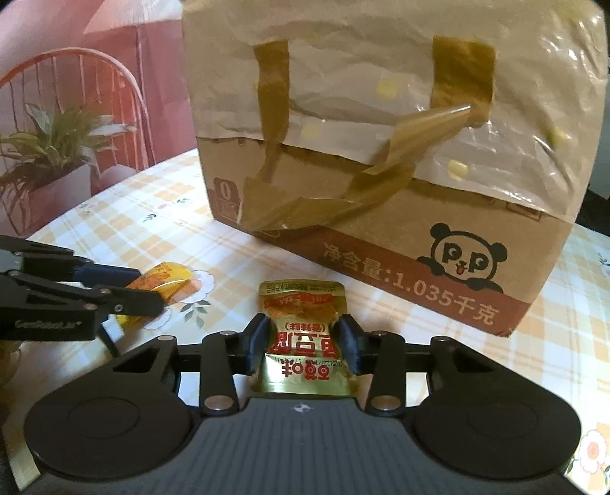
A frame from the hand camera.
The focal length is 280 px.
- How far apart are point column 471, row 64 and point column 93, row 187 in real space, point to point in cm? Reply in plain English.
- Going straight from point column 471, row 64 to point column 93, row 187 covers 59.3 cm.
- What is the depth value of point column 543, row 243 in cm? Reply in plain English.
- The camera sees point column 543, row 243 at a depth of 10.4 cm.
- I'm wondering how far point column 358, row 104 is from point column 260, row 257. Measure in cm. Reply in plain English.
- The 3D distance between point column 260, row 257 and point column 358, row 104 comes to 14.3 cm.
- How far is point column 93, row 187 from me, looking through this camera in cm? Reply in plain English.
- From where the picture was taken, point column 93, row 187 is about 43.5 cm away.
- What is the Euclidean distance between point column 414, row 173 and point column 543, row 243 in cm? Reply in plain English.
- Measured in 3D, the distance from point column 414, row 173 to point column 543, row 243 is 7.7 cm.
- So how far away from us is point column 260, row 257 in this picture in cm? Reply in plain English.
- The z-distance from the camera to point column 260, row 257 is 23.0 cm.
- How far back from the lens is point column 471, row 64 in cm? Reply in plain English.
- Point column 471, row 64 appears at a camera distance of 8.5 cm.
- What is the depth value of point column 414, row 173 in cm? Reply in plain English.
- The z-distance from the camera to point column 414, row 173 is 12.6 cm.
